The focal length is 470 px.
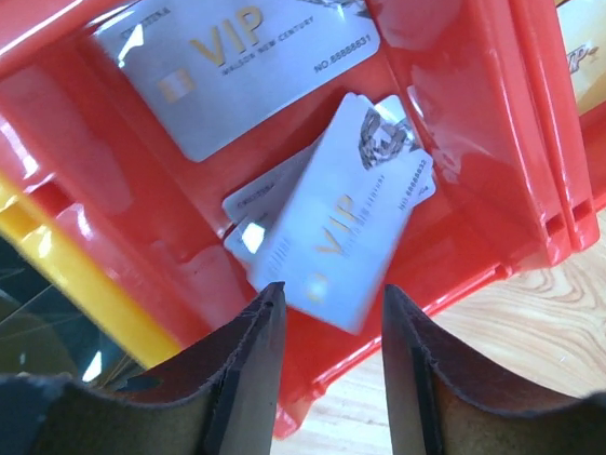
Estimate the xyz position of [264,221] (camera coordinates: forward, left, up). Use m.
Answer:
(0.201, 0.016, 0.003)

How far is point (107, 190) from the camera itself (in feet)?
0.422

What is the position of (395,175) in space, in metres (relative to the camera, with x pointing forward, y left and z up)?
(0.201, -0.041, 0.022)

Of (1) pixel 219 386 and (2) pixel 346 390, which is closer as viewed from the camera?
(1) pixel 219 386

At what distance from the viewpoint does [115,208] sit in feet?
0.407

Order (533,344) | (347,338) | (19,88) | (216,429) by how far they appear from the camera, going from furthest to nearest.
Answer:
(533,344) → (347,338) → (19,88) → (216,429)

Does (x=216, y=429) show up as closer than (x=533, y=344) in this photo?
Yes

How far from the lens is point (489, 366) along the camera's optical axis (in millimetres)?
82

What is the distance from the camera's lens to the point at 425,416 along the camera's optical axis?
0.251 ft

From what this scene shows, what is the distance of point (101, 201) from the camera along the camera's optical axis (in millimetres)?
116

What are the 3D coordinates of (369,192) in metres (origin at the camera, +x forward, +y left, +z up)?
(0.196, -0.028, 0.015)

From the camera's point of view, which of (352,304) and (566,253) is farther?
(352,304)

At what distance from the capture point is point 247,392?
8.3cm

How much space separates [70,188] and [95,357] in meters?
0.128

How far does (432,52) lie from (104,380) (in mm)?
197

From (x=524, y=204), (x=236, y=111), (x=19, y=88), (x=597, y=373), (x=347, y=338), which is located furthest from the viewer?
(x=597, y=373)

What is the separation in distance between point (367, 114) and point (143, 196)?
93mm

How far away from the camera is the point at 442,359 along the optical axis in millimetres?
85

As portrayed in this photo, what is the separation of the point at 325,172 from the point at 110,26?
0.292 feet

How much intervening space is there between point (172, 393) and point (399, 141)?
0.517 feet

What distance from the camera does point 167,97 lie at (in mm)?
173

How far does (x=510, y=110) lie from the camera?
12.5cm

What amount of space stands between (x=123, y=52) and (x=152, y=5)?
1.8 centimetres
